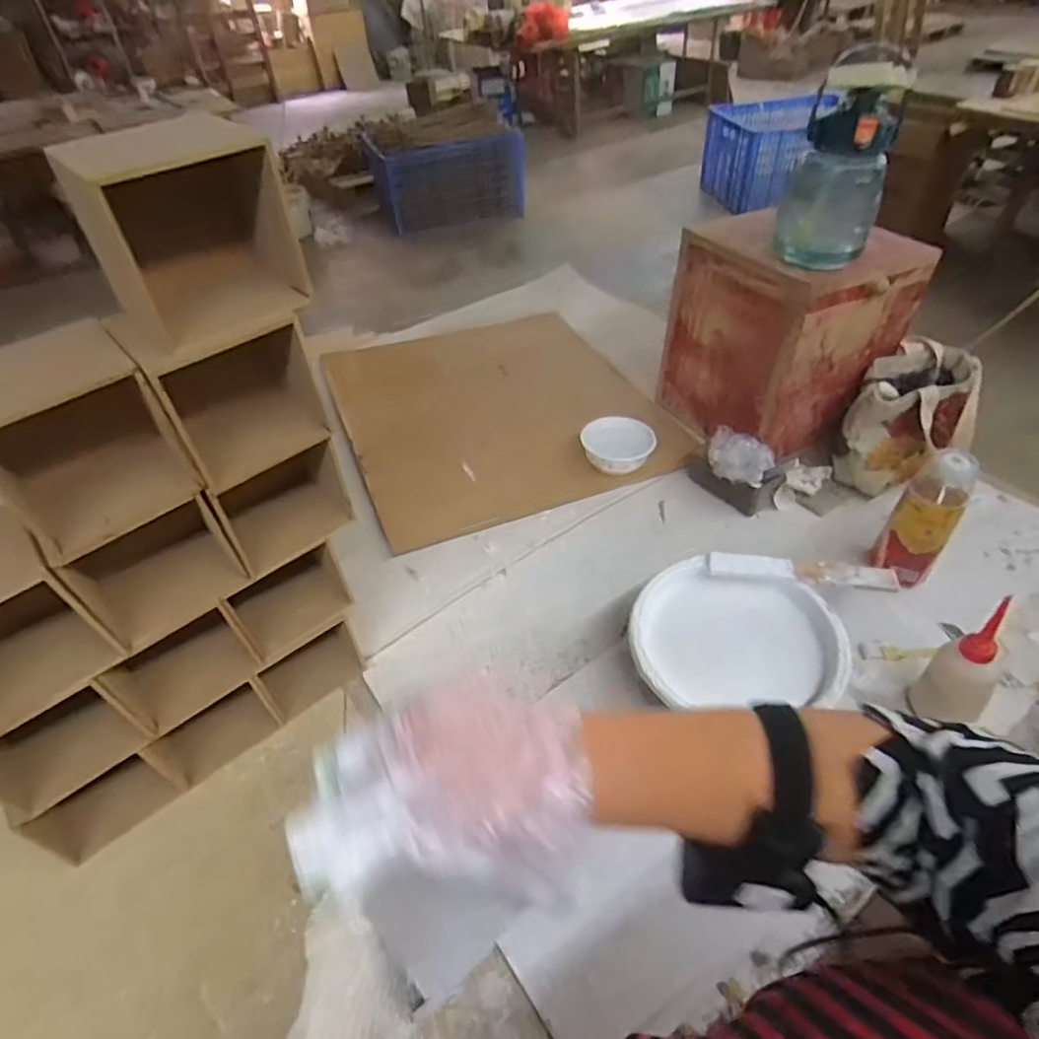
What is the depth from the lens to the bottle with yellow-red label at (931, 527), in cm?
76.4
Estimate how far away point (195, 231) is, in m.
0.381
